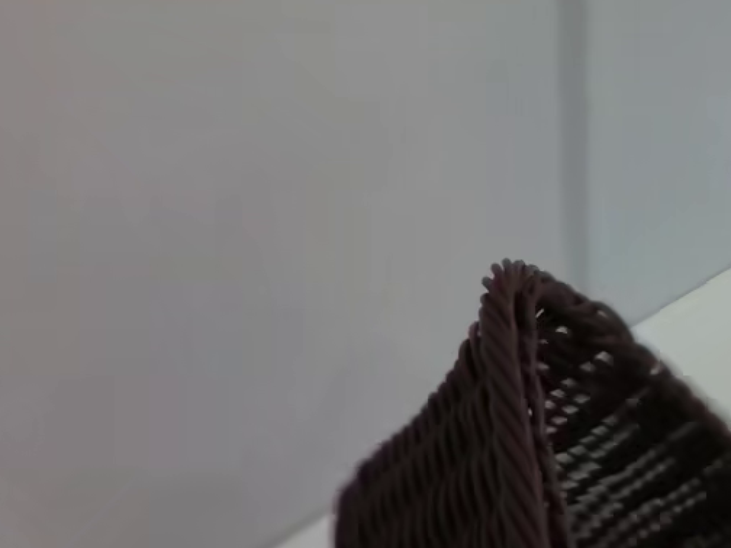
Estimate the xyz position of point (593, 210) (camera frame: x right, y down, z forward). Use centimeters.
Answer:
(14.3, -4.0, 56.3)

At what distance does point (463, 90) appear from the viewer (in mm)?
442

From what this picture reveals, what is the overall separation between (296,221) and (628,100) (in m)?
0.226

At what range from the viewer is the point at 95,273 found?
0.367 meters

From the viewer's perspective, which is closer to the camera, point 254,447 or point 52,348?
point 52,348

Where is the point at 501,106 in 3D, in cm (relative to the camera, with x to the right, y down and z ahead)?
(7.1, -8.8, 46.5)

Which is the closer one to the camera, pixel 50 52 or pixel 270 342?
pixel 50 52

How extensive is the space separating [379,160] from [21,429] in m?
0.208

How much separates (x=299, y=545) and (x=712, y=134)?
1.225 feet

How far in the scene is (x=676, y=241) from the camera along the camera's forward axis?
2.086ft

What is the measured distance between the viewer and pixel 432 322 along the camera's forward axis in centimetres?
52.8

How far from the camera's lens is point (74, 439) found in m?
0.413

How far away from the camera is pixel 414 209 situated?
18.41 inches

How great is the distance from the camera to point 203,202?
381mm

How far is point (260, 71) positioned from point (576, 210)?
0.264 m

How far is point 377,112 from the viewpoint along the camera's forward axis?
41.5 centimetres

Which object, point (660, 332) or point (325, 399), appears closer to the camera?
point (325, 399)
